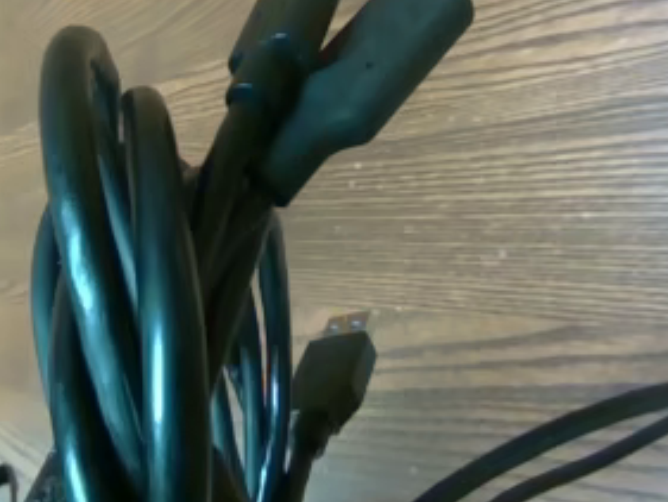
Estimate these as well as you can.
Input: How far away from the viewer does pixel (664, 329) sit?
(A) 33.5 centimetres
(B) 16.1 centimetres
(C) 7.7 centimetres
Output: (A)
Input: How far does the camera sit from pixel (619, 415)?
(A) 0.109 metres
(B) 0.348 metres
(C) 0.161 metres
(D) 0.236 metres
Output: (B)
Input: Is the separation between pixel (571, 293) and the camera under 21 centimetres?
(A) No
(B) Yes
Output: (A)
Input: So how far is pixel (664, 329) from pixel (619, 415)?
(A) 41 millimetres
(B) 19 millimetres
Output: (A)
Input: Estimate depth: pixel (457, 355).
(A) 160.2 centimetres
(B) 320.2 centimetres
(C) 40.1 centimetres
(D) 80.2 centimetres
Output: (C)
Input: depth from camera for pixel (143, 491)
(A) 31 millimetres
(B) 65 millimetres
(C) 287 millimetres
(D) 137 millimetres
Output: (B)
